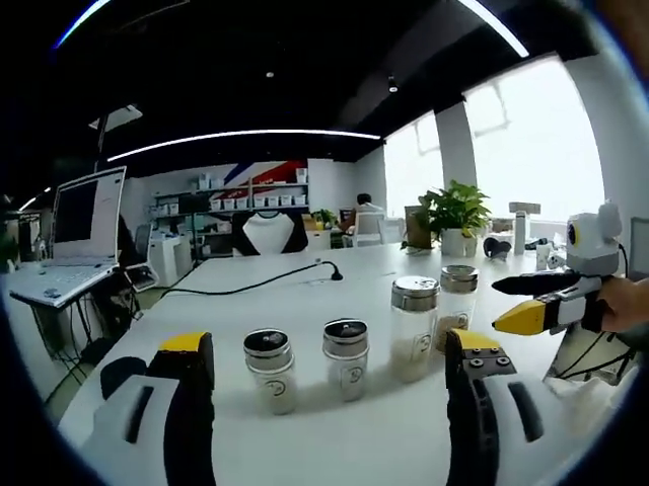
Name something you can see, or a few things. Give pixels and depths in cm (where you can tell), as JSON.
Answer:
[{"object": "long white table", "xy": [304, 295], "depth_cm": 52.5}, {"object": "laptop", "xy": [76, 228]}, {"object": "white counter", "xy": [335, 435]}]

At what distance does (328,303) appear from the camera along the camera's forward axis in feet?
1.546

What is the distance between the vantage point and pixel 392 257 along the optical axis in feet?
3.079

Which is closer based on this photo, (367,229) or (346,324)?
(346,324)

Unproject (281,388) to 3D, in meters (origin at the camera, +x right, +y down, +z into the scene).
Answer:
(-0.046, 0.135, 0.157)

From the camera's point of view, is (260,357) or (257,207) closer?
(260,357)

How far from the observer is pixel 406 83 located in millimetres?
2253

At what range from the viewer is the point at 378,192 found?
180.90 inches

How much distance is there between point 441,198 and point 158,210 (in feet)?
18.486

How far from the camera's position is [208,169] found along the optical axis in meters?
4.518

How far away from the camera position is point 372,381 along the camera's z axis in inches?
8.38

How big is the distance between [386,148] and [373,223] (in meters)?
2.486

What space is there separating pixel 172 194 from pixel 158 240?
2.564 m

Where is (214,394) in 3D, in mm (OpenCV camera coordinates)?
(-137, 180, 172)

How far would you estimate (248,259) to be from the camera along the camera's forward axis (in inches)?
39.73

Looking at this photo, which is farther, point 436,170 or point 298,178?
point 298,178

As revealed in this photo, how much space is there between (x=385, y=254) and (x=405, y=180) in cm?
309.6

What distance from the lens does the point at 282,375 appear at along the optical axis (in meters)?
0.158
